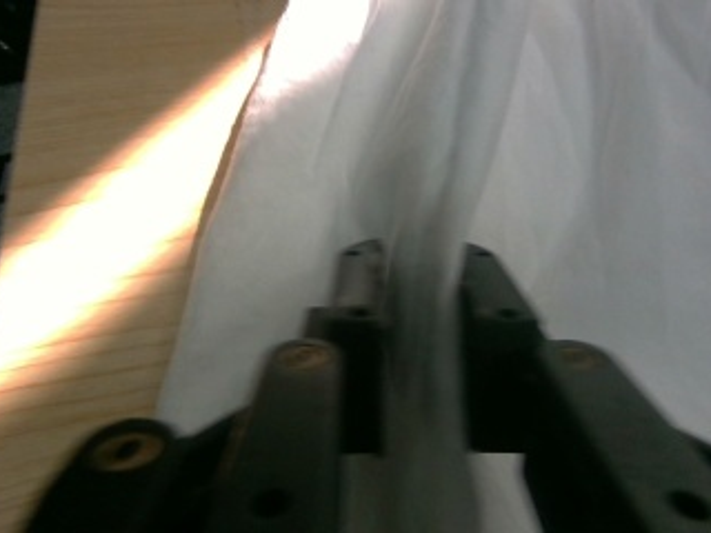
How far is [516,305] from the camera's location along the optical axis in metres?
0.081

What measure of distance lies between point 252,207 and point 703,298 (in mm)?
148

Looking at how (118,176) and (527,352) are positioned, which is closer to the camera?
(527,352)

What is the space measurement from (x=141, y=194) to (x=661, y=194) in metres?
0.177

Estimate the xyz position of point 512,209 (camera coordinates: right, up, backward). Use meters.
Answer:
(0.054, 0.019, -0.164)

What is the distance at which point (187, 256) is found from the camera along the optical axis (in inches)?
5.63

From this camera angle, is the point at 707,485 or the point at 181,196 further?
the point at 181,196

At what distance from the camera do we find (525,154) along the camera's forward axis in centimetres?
17.0

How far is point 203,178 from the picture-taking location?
161mm

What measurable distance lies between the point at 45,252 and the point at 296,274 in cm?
7.8

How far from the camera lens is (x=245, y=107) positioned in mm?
173

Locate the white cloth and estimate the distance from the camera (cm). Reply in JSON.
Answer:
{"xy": [621, 167], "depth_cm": 16.9}

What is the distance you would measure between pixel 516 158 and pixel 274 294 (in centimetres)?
9.8

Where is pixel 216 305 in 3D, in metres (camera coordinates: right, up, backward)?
(-0.037, -0.010, -0.130)

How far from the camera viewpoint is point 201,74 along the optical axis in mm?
179

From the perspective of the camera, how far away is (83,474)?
56 mm

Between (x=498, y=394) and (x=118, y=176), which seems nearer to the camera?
(x=498, y=394)

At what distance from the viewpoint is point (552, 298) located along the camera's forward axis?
150 mm
